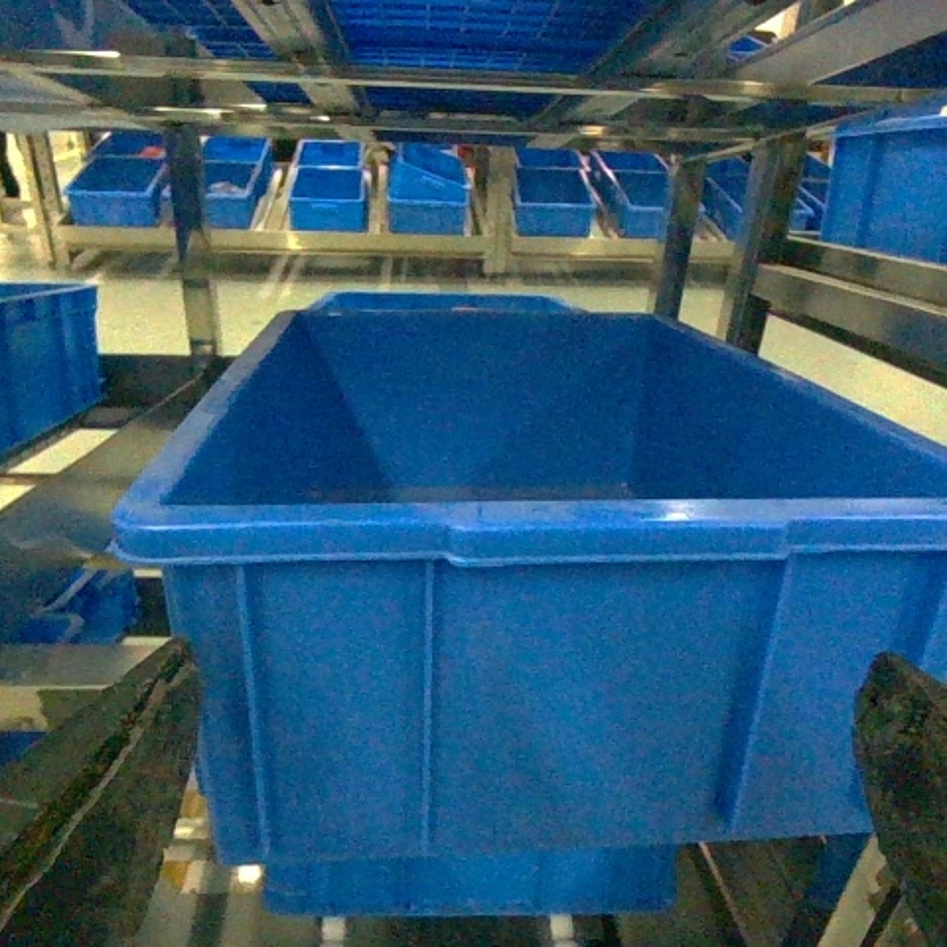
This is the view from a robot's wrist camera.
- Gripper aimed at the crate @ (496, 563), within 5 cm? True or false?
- False
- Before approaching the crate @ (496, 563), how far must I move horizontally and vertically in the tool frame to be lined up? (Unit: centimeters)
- Right 0.2 cm, down 8.7 cm
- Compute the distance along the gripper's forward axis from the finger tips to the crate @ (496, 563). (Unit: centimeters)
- 14.6 cm
